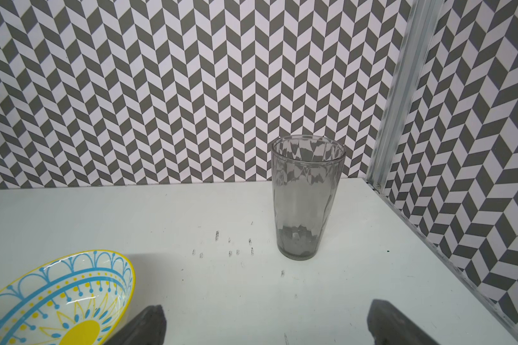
TCP lateral offset to the bowl at pixel <14, 306> (centimeters): left: 22.8
approach-axis distance from fingertips to the bowl at pixel <14, 306> (centimeters): 6.7
